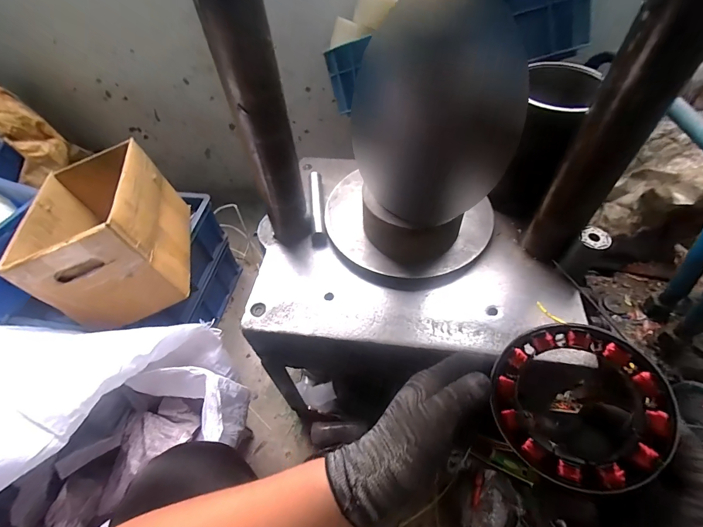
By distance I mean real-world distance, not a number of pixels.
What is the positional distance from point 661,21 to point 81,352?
78.3cm

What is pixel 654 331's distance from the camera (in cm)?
51.9

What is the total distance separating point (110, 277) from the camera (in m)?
0.59

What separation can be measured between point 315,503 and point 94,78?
127.7 centimetres

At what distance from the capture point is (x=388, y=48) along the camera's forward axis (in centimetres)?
34.1

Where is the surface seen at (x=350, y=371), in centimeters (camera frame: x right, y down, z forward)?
(-0.3, 22.9, 73.5)

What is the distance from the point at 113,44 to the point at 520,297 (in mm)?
1181

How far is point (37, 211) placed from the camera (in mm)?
623

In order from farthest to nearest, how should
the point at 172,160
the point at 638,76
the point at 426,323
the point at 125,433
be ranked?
the point at 172,160 → the point at 125,433 → the point at 426,323 → the point at 638,76

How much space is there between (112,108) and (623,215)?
1.38 m

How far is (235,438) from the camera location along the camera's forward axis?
1.861 feet

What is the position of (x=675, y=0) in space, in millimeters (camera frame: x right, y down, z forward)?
(259, -210, 278)

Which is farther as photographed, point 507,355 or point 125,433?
point 125,433

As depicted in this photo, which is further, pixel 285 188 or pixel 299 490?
pixel 285 188

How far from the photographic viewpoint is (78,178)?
0.72m

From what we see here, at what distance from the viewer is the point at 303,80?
96.4 centimetres

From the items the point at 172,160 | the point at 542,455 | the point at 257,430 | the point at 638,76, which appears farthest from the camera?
the point at 172,160

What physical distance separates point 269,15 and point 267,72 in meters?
0.59

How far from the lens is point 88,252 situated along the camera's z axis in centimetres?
54.1

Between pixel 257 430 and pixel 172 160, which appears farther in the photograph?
pixel 172 160

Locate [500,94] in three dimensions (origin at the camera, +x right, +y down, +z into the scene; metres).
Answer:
(0.160, -0.182, 0.373)

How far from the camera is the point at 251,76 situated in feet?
1.18

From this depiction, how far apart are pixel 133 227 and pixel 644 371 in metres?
0.67
